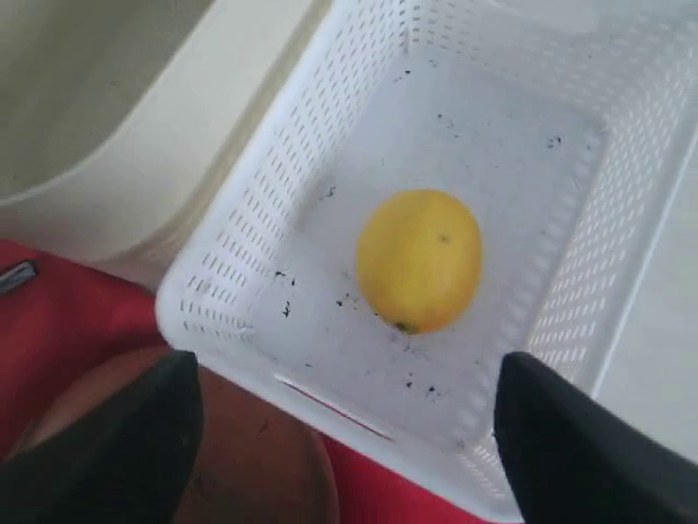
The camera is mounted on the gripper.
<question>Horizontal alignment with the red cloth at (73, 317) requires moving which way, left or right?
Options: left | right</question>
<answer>left</answer>
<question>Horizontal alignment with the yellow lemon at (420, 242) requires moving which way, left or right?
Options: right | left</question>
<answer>right</answer>
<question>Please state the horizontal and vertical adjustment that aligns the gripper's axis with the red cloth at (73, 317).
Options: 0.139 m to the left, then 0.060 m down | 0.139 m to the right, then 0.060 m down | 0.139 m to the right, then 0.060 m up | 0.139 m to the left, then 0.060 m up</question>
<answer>0.139 m to the left, then 0.060 m down</answer>
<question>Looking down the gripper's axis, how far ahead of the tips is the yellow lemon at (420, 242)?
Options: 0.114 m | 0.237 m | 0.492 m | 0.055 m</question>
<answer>0.114 m</answer>
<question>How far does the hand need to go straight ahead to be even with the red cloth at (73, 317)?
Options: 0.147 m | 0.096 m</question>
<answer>0.147 m</answer>
